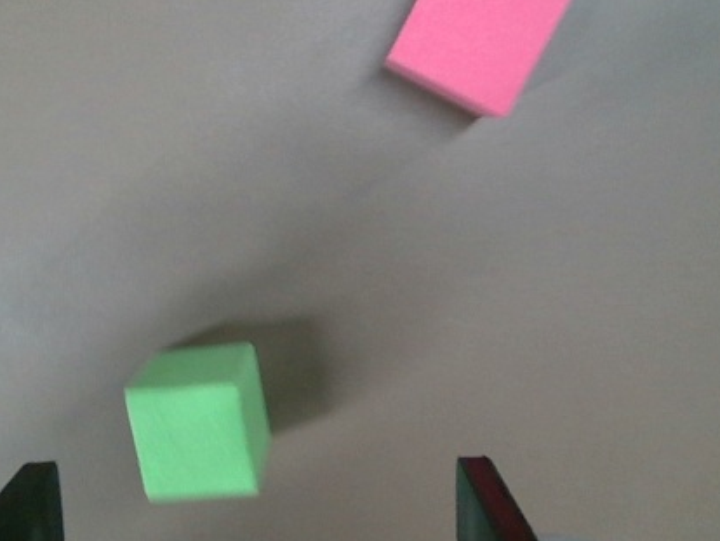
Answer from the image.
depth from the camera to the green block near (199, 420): 13.4 inches
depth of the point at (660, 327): 15.3 inches
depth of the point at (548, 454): 16.1 inches
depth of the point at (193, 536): 16.9 inches
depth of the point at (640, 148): 14.3 inches
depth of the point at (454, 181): 14.6 inches
